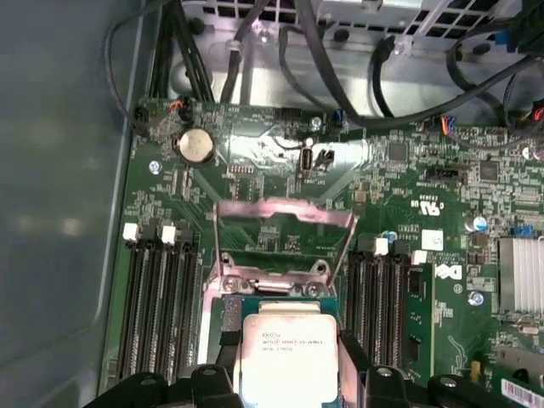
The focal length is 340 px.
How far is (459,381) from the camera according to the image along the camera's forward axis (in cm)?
10.2

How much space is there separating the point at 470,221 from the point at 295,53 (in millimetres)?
156

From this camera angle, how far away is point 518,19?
169mm

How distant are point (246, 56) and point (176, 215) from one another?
0.118 m

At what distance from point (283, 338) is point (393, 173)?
4.69 inches

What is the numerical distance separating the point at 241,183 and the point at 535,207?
18.2cm

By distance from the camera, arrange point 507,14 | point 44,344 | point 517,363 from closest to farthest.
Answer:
point 44,344 < point 517,363 < point 507,14

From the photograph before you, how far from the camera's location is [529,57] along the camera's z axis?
0.631 feet

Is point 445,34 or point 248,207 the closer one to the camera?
point 248,207

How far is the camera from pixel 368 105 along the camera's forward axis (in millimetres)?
225

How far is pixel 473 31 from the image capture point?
0.207m

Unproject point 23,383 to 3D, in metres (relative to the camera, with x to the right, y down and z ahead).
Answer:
(-0.094, 0.067, 0.127)

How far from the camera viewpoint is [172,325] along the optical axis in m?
0.188

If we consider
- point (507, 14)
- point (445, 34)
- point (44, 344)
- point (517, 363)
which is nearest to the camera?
point (44, 344)

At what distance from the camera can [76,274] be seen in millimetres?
157

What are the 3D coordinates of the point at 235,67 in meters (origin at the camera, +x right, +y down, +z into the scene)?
(-0.023, -0.095, 0.228)

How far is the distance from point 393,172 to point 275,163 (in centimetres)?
7.2

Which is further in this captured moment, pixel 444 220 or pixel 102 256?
pixel 444 220

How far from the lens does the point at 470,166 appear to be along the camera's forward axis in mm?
208

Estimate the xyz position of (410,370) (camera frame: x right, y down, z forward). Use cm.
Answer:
(7.5, 8.6, 17.7)

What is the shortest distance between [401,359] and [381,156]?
118 mm

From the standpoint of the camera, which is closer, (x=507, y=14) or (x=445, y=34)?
(x=507, y=14)

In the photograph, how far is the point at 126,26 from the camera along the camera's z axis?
186 millimetres
